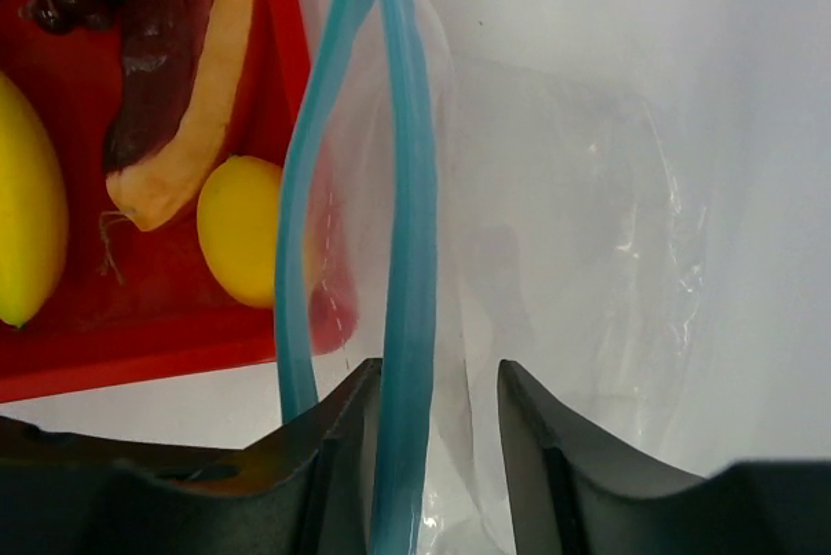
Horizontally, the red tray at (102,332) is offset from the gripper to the left.
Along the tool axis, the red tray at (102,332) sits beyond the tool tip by 4.8 in.
